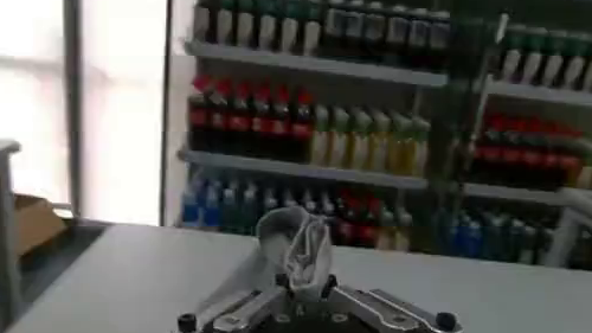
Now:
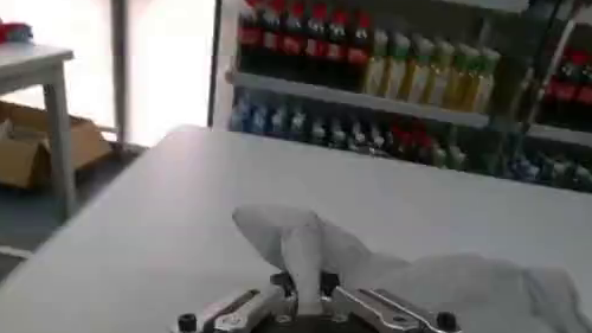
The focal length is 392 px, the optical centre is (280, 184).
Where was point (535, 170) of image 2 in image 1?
[477, 225]
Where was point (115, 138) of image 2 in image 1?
[70, 214]
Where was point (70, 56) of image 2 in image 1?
[17, 149]
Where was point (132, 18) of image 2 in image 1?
[86, 99]
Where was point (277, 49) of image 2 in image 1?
[226, 128]
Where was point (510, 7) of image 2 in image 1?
[433, 82]
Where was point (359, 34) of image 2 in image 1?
[301, 111]
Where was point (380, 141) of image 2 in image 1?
[331, 207]
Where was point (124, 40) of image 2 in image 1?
[78, 120]
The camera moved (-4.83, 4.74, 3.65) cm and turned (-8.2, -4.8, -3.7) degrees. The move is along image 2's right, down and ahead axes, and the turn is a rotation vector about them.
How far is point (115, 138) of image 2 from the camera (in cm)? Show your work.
Same point in image 1: (70, 214)
Lens distortion: small
Corrected for the turn = (70, 214) rotated by (8.2, 4.8, 3.7) degrees = (111, 146)
Disparity in y = 146 - 138 = 8 px, too small to triangulate
Depth ~ 209.8 cm
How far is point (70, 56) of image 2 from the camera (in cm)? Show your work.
Same point in image 1: (17, 149)
Lens distortion: small
Corrected for the turn = (17, 149) rotated by (8.2, 4.8, 3.7) degrees = (61, 79)
Disparity in y = 79 - 56 = 23 px
Pixels from centre = 79 - 184 = -105 px
Depth = (focal length * move down - pixels from centre * move ahead) / disparity = (392 * 4.74 - (-105) * 3.65) / 23 = (1858.08 - (-383.25)) / 23 = 2241.33 / 23 = 97.4 cm
